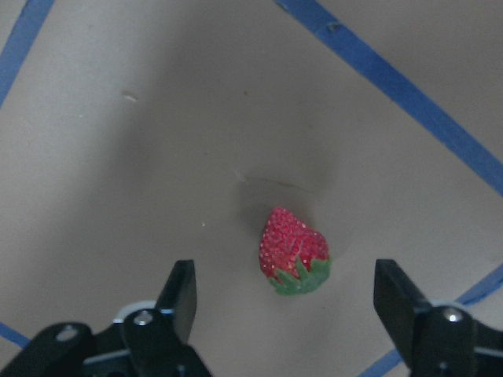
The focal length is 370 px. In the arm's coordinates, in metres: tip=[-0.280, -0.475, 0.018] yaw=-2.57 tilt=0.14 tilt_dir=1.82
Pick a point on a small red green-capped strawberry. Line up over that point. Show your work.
Small red green-capped strawberry: pixel (292, 252)
Spot straight below the gripper: (284, 275)
Gap right in the picture ≈ 0.004 m
Gap up in the picture ≈ 0.009 m
Picture right, in the arm's axes = (cos(yaw), sin(yaw)) = (cos(-2.57), sin(-2.57)) = (-0.841, -0.541)
Picture up, in the arm's axes = (-sin(yaw), cos(yaw)) = (0.541, -0.841)
Move = gap right * picture right + gap up * picture up = 0.004 * (-0.841, -0.541) + 0.009 * (0.541, -0.841) = (0.002, -0.010) m
Goal = tip + move = (-0.280, -0.475) + (0.002, -0.010) = (-0.278, -0.485) m
Length of the move = sqrt(0.002^2 + (-0.010)^2) = 0.010 m
Already lined up (within 0.02 m)? 0.010 < 0.02, so yes
